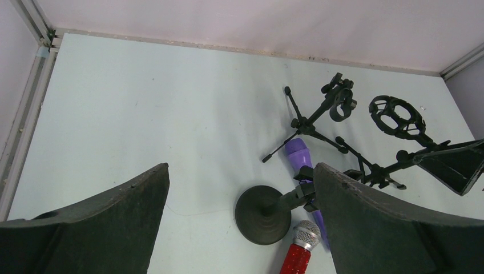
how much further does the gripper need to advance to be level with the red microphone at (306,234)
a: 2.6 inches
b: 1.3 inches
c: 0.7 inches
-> a
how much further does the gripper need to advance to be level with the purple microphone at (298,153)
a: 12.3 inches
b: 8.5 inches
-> b
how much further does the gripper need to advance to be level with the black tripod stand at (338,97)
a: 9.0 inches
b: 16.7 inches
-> a
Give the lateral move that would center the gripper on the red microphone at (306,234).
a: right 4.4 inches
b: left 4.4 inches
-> a
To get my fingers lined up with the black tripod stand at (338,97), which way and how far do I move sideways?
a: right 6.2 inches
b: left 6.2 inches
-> a
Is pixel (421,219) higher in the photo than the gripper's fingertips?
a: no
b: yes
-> a
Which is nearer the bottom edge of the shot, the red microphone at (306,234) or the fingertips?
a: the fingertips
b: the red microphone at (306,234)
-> b
